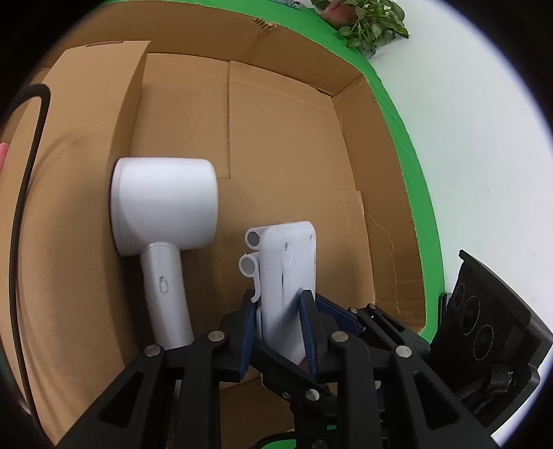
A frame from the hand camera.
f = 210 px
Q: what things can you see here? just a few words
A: cardboard box, white objects, black gripper, cable, plant
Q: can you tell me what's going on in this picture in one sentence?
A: a black gripper is reaching into a cardboard box on a green surface, with two white objects inside the box.
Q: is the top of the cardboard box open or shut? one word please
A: open
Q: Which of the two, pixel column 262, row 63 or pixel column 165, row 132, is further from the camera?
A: The farther one is pixel column 262, row 63.
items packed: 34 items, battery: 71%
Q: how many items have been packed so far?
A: 34 items have been packed so far.
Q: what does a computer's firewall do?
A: filters network traffic
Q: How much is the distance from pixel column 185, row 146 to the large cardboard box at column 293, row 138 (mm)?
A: Somewhere around 118 millimeters.
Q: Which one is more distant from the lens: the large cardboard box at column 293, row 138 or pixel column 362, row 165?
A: Farther: pixel column 362, row 165
